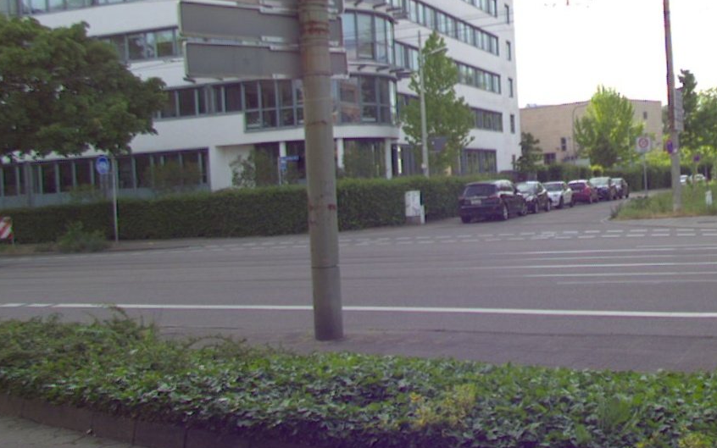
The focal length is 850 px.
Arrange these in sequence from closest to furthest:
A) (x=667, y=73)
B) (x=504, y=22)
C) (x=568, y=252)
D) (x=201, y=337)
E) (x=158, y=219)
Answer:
(x=201, y=337) → (x=568, y=252) → (x=667, y=73) → (x=158, y=219) → (x=504, y=22)

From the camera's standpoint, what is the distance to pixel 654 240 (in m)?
21.7

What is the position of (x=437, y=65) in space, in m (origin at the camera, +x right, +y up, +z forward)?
(3.97, 7.66, 41.64)

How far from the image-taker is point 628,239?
2221 cm

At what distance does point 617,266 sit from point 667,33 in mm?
16393

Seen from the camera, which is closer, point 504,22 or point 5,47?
point 5,47

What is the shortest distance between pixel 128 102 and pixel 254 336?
2556 cm

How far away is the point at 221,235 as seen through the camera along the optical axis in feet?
113

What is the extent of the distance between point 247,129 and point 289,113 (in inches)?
97.5

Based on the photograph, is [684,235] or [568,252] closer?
[568,252]

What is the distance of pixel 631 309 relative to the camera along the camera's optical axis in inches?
424

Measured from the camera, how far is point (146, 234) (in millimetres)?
36136

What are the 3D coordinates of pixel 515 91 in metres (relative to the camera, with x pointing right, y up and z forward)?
(13.94, 11.44, 73.21)

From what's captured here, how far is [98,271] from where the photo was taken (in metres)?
24.1

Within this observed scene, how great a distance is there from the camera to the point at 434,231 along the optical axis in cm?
3202

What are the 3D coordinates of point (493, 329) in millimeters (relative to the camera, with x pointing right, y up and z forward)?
(1656, -1249, 10188)

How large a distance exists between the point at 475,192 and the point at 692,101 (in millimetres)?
11856

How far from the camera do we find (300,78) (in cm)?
955

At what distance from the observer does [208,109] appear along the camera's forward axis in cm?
4425

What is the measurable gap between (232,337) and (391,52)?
35535 mm

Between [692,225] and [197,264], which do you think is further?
[692,225]

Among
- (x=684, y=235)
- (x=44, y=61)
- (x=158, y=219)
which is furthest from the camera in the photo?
(x=158, y=219)

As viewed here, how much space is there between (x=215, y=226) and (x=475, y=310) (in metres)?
23.9
